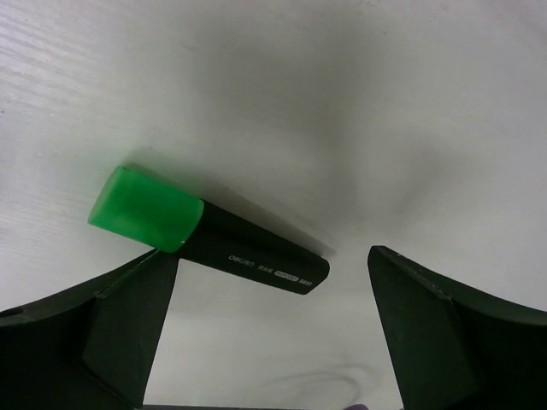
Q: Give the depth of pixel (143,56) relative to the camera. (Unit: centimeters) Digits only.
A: 9.6
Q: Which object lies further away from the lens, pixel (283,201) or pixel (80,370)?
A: pixel (283,201)
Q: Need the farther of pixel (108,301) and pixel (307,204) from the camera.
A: pixel (307,204)
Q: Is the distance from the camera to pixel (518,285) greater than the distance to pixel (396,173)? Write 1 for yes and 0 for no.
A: 1
